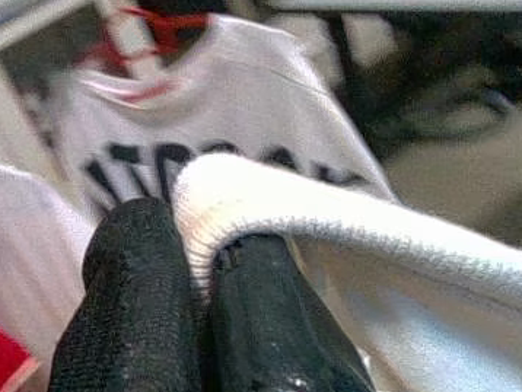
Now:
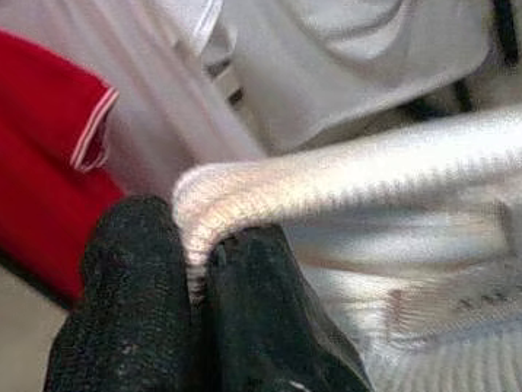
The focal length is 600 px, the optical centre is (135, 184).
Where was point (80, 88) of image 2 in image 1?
[0, 351]
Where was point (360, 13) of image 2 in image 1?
hidden
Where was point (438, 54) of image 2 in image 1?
hidden
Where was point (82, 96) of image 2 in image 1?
[1, 360]
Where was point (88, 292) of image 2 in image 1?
on the gripper
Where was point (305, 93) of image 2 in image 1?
hidden
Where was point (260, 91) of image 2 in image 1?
hidden
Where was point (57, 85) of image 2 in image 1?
out of view
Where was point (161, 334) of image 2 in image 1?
on the gripper
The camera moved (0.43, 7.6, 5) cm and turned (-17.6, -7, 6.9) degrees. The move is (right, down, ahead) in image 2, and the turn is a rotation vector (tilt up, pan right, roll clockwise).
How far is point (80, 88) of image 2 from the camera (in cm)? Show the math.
In image 1: (0, 351)
Lens distortion: small
With the camera's turn undone = (0, 351) rotated by (17.6, 7, -6.9) degrees = (88, 171)
Parallax in y = 171 - 88 = 83 px
Pixels from centre = 171 - 184 = -13 px
Depth = (focal length * move down - pixels from centre * move ahead) / parallax = (600 * 7.6 - (-13) * 5) / 83 = (4560 - (-65)) / 83 = 4625 / 83 = 55.7 cm
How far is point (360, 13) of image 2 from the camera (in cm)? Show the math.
In image 1: hidden, so can't triangulate
Estimated depth ~ 72.8 cm
